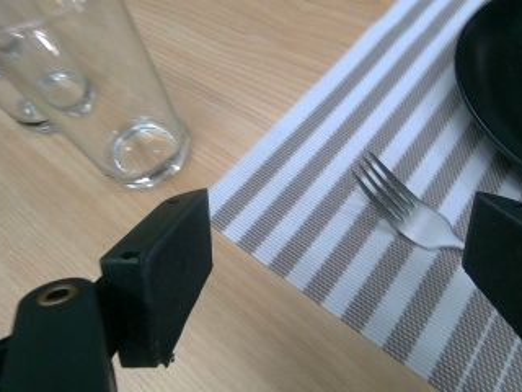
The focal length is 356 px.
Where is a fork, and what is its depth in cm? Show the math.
Location: (406, 211)
Opposite edges: (358, 168), (447, 247)
Size in pixels = √((447 − 358)² + (247 − 168)²) = 119 px
Real size ≈ 6.7 cm
Depth = focal length × real size / size in pixels = 356 × 6.7 / 119 = 20.0 cm
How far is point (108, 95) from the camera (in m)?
0.162
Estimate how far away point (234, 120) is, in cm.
24.4
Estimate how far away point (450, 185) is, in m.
0.205
